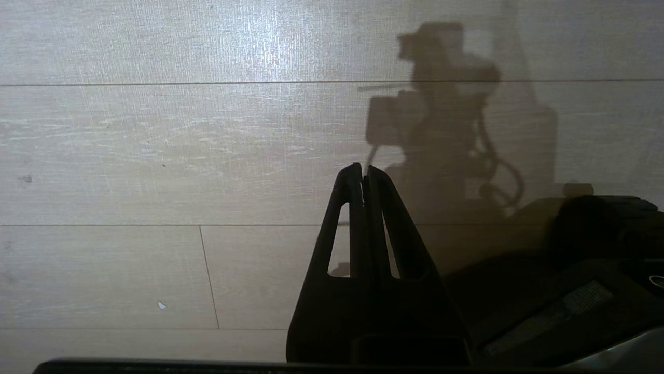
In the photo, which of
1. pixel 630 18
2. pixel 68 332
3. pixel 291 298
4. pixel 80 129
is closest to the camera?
pixel 630 18

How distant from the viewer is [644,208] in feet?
1.401

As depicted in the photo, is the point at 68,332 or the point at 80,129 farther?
the point at 68,332

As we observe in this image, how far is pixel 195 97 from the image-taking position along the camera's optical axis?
16.30 inches

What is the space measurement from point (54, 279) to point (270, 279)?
34.5cm

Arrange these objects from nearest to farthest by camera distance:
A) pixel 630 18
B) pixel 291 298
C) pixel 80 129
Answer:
pixel 630 18
pixel 80 129
pixel 291 298

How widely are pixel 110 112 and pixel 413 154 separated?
1.279ft

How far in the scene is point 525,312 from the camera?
309 millimetres

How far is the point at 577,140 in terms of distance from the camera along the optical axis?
0.430 meters

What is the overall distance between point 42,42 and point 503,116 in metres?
0.562

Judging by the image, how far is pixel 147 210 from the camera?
474 mm

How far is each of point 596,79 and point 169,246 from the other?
0.606 m

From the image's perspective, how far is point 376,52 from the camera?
1.289 feet

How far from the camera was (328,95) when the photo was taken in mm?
412

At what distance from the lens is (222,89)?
41.0cm

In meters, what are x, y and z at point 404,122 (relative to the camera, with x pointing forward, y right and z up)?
(0.424, 0.090, 0.084)

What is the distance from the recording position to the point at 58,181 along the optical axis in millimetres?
461

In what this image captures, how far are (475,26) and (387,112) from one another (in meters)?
0.137

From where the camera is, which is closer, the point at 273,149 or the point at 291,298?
the point at 273,149

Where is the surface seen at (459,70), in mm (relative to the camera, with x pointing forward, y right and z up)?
(400, 151, 141)

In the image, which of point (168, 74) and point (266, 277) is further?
point (266, 277)

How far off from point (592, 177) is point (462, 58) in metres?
0.245

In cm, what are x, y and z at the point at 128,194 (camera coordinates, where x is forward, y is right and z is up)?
(46.5, -28.3, -0.6)
